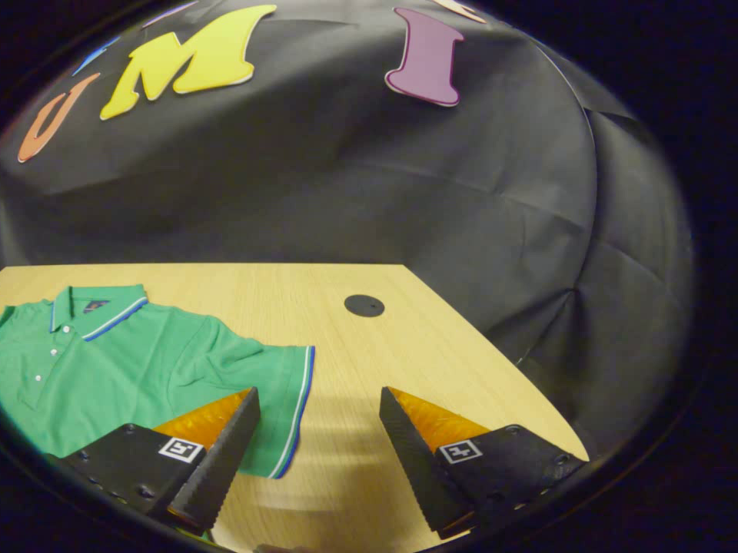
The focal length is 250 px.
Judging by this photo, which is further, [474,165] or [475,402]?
[474,165]

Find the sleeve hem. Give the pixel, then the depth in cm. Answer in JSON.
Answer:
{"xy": [299, 407], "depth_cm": 16.3}

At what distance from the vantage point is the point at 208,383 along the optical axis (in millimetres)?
156

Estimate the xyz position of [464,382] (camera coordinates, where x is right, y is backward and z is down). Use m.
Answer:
(0.106, -0.224, 0.123)

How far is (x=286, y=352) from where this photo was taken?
21.8 centimetres

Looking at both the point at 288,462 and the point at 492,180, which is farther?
the point at 492,180

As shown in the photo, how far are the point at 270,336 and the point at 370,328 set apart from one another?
0.383 feet

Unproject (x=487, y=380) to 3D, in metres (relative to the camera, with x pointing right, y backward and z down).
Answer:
(0.139, -0.230, 0.127)

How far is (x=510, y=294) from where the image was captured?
0.460 m

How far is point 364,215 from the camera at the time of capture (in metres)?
0.419

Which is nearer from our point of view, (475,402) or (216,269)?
(475,402)

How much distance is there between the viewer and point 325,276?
397mm

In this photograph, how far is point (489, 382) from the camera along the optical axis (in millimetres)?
227

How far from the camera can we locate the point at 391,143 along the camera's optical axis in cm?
35.4

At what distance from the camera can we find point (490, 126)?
0.342 metres

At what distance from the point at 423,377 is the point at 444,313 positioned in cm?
14.6

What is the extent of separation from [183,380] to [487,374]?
310 mm

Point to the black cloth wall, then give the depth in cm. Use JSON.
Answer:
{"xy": [305, 192], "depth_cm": 37.1}

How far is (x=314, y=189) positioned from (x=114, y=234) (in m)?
0.410
